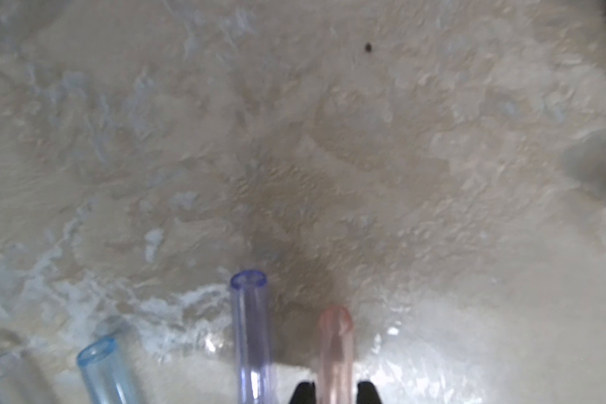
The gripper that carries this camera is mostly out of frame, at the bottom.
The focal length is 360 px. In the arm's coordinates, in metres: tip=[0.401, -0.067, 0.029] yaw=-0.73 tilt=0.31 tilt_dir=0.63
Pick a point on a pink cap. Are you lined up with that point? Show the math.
Pink cap: pixel (336, 348)
Going straight down, the gripper lands at: (337, 376)
Gap right in the image ≈ 0.000 m
Gap up in the image ≈ 0.011 m
Image right, in the arm's axes = (cos(yaw), sin(yaw)) = (cos(-0.73), sin(-0.73)) = (0.745, -0.667)
Image up, in the arm's axes = (-sin(yaw), cos(yaw)) = (0.667, 0.745)
Move = gap right * image right + gap up * image up = 0.000 * (0.745, -0.667) + 0.011 * (0.667, 0.745) = (0.007, 0.008) m
New position = tip + move = (0.401, -0.067) + (0.007, 0.008) = (0.408, -0.059) m
Length of the move = sqrt(0.007^2 + 0.008^2) = 0.011 m
Lined up (within 0.02 m)? 0.011 < 0.02, so yes
